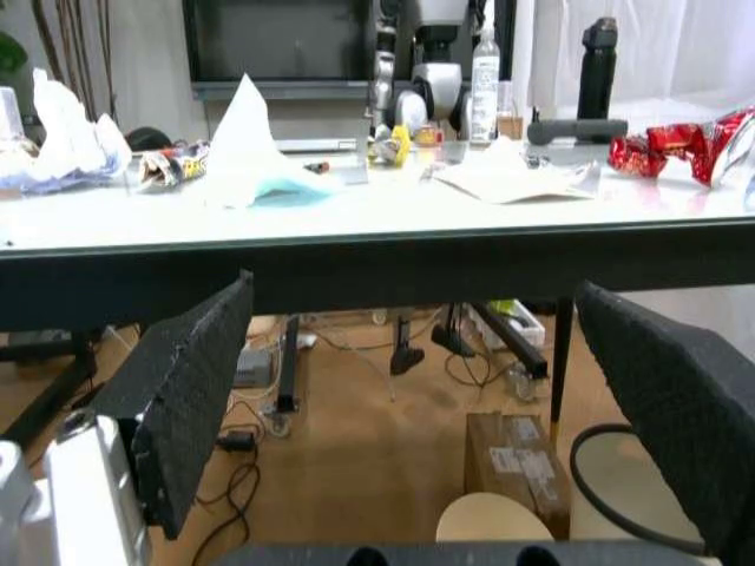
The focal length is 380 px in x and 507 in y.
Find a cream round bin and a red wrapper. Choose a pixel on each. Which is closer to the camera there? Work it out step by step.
Cream round bin: pixel (478, 515), depth ~ 81.5 cm
Red wrapper: pixel (698, 144), depth ~ 36.6 cm
Compare the depths: 36.6 < 81.5
Closer: red wrapper
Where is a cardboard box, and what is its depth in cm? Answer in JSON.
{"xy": [512, 462], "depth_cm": 94.7}
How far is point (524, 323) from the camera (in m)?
1.921
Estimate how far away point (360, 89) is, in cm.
233.0
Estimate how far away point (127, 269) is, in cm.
24.9
